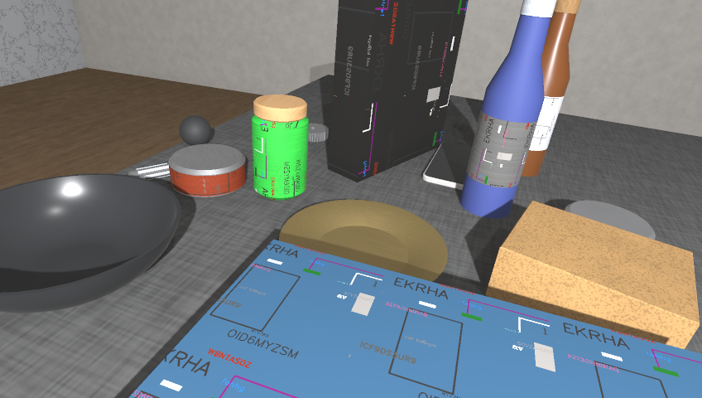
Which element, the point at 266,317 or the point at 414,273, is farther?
the point at 414,273

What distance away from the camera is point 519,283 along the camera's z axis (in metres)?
0.345

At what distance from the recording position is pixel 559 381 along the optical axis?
0.222 metres

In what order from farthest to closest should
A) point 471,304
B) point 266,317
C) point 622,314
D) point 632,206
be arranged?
1. point 632,206
2. point 622,314
3. point 471,304
4. point 266,317

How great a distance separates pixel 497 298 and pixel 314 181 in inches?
10.50

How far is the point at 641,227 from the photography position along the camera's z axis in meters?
0.427

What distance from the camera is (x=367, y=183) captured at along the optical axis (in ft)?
1.781

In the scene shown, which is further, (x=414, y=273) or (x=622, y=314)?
(x=414, y=273)

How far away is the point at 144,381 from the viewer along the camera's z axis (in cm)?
20.1

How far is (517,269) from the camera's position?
1.120 feet

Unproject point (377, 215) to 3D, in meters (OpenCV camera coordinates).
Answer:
(0.028, 0.018, 0.451)

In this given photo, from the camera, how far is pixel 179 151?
19.52 inches

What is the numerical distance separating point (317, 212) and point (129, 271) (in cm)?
19.2

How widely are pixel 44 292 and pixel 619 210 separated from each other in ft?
1.707

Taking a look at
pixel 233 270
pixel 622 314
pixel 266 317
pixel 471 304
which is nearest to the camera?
pixel 266 317

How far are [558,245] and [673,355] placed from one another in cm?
12.0

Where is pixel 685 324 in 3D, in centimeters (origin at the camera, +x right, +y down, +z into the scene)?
(22.6, 8.5, 28.6)

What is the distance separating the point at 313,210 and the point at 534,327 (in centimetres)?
24.8

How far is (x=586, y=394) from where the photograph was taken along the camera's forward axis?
21.6cm

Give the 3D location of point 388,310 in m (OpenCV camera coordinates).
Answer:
(0.023, 0.068, 0.257)

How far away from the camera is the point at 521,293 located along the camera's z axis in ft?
1.140

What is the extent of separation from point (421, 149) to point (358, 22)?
23.4cm
